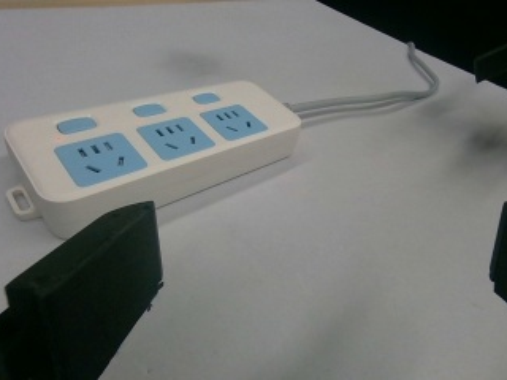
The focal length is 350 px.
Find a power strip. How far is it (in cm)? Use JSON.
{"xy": [151, 149], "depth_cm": 19.0}
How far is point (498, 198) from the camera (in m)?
0.29
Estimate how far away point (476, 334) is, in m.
0.18
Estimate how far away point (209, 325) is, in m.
0.15
